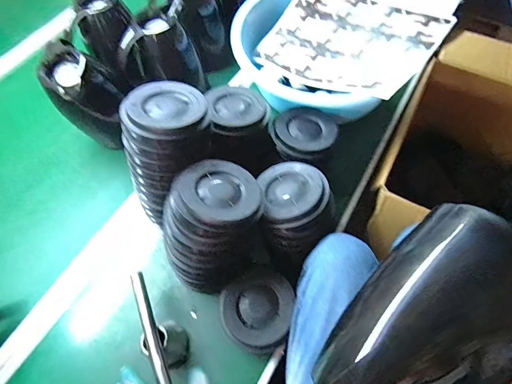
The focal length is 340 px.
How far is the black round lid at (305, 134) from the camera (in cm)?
59.7
